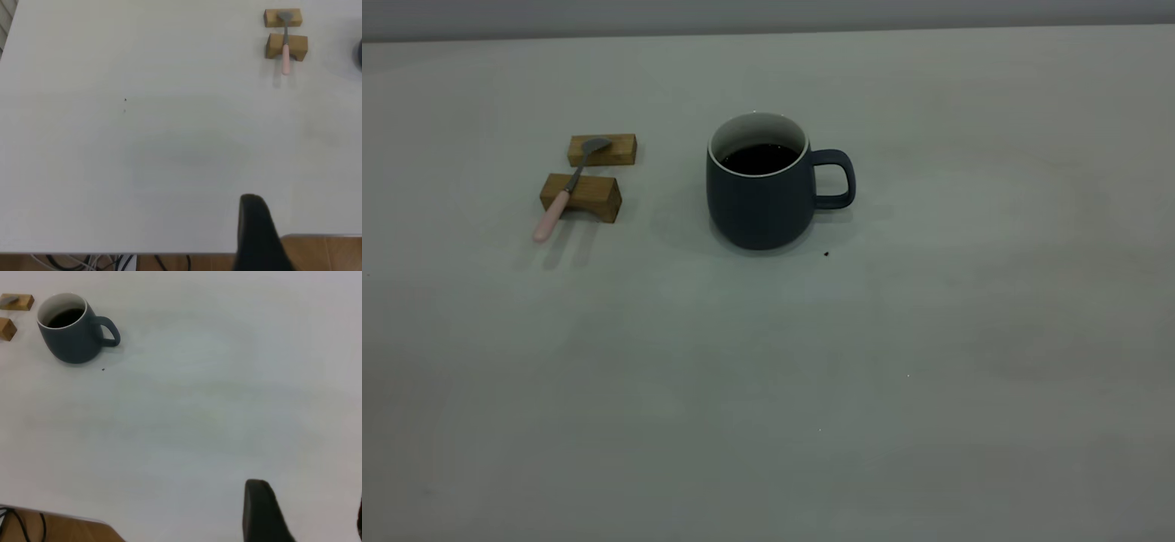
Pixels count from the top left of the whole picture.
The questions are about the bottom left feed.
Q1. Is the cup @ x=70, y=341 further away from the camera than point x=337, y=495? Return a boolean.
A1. true

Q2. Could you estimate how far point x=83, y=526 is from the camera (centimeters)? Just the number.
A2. 48.1

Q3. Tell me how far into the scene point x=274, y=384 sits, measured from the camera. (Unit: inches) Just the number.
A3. 22.3

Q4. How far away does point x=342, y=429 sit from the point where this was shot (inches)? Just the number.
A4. 20.5

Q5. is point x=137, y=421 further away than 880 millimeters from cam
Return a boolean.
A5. false

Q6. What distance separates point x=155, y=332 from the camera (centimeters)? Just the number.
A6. 63.1

